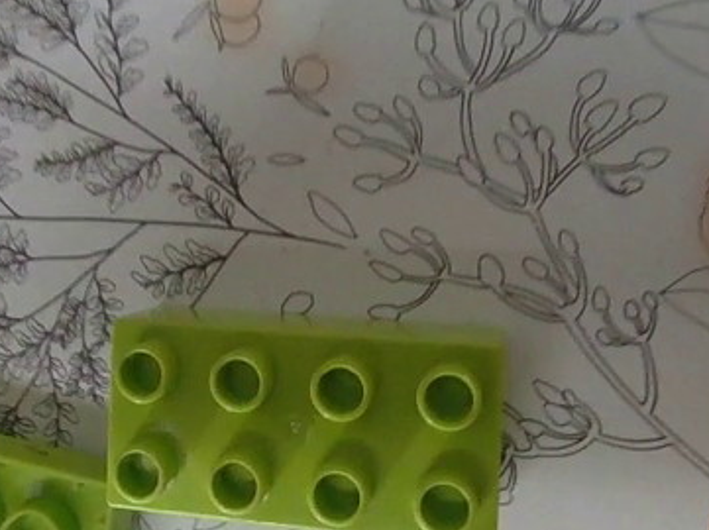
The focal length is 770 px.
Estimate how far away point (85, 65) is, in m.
0.15
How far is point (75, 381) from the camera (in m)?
0.15
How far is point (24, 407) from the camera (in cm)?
15.1
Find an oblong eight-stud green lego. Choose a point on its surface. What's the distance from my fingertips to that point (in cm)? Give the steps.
Where the fingertips would meet: at (335, 507), depth ≈ 9.3 cm
Oblong eight-stud green lego: at (305, 428), depth ≈ 11.8 cm
Forward = object depth − fingertip depth = 11.8 − 9.3 = 2.5 cm
Right of the fingertips ≈ -0.4 cm
Down from the fingertips ≈ -0.3 cm
Straight-line distance = √(forward² + right² + down²) = √(2.5² + (-0.4)² + (-0.3)²) = 2.5 cm
